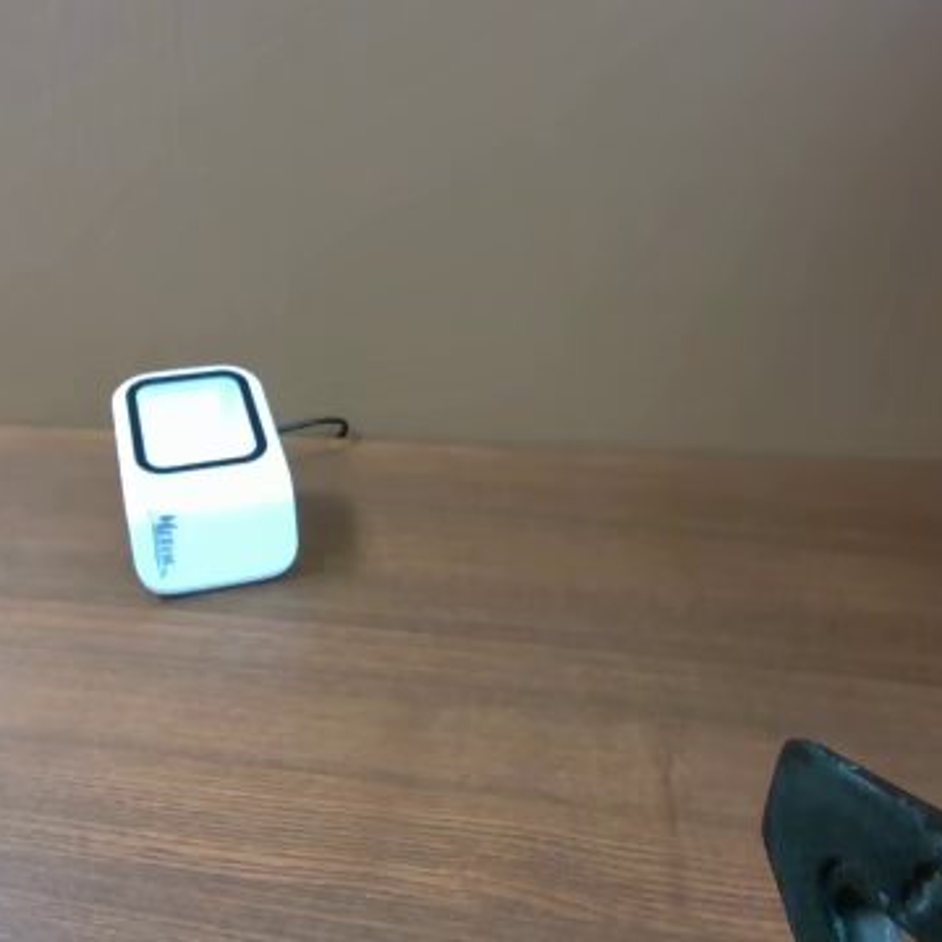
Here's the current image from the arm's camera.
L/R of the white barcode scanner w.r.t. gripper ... Left.
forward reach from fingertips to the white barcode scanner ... 353 mm.
